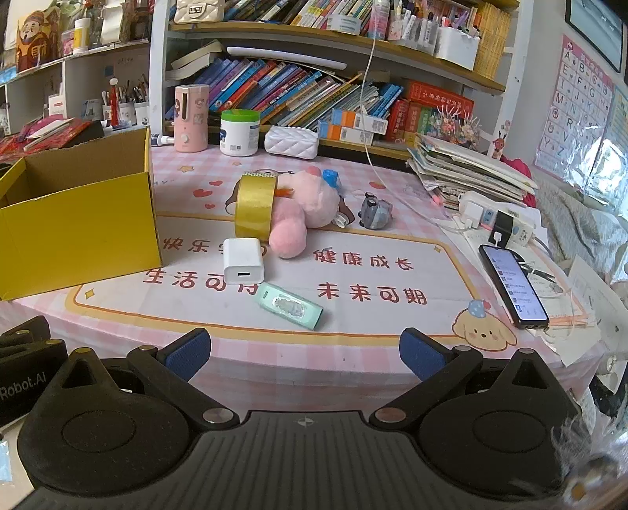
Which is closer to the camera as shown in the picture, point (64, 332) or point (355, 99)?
point (64, 332)

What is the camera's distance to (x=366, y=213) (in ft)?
1.463

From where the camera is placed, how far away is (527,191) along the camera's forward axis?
0.514 m

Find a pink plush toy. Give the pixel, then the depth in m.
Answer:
[302, 212], 0.367 m

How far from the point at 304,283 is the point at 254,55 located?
2.088ft

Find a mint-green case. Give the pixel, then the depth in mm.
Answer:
(289, 306), 279 mm

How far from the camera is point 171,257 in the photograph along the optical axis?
1.101 feet

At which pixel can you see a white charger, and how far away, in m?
[243, 261], 0.311 m

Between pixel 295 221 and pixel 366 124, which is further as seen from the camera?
pixel 366 124

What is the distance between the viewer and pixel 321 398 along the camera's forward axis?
261 millimetres

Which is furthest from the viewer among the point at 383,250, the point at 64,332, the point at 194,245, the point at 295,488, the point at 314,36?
the point at 314,36

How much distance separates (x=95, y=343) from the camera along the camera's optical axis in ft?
0.797

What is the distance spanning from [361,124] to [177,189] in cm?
49.6

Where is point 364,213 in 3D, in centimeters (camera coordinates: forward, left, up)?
(45.5, -9.6, 7.4)

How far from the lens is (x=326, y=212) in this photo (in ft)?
1.294

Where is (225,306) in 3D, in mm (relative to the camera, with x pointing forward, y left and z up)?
(290, 79, -47)

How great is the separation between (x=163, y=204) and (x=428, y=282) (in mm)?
415

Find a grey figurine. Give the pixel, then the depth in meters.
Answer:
[375, 212], 0.432 meters

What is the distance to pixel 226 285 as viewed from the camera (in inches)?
12.40

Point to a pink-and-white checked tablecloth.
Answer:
(275, 361)

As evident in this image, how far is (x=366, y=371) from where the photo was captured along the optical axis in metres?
0.251

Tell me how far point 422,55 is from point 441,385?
780 mm
